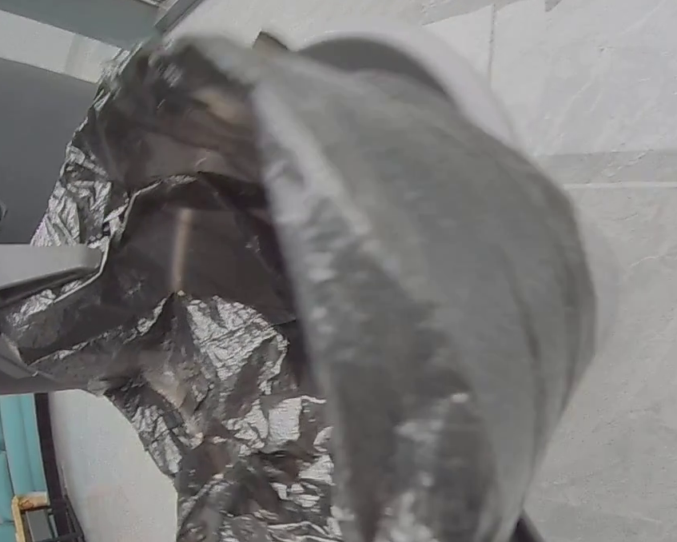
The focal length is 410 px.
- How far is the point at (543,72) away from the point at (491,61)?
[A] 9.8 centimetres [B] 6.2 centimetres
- [B]
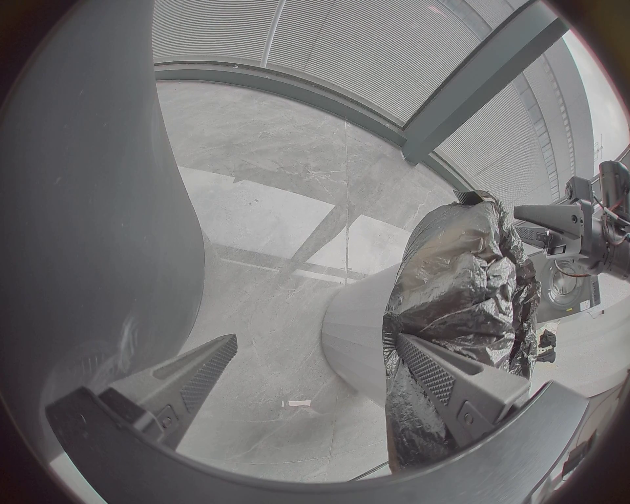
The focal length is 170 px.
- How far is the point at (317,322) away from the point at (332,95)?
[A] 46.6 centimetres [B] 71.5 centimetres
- [B]
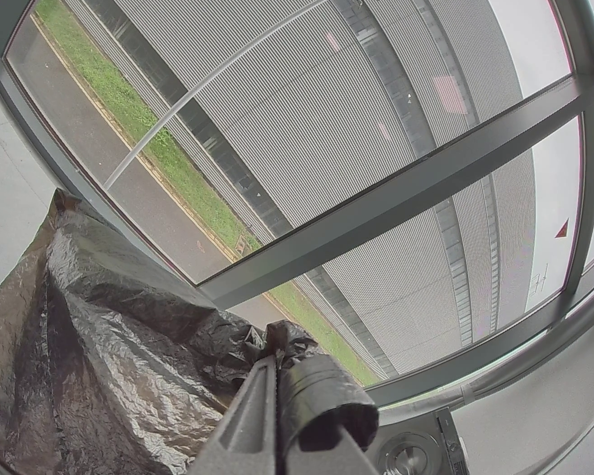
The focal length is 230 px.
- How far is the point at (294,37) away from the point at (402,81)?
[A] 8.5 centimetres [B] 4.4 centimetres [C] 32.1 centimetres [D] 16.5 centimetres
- [C]
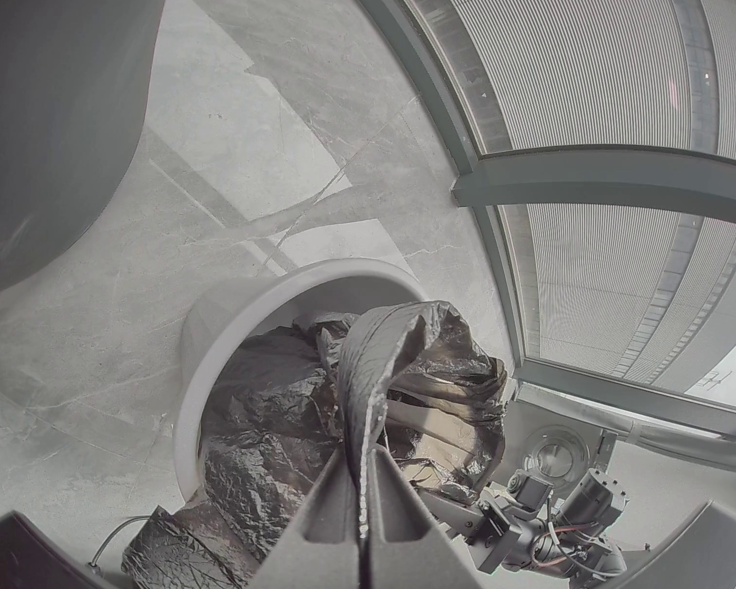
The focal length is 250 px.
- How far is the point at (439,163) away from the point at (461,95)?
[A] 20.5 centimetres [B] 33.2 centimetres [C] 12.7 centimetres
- [A]
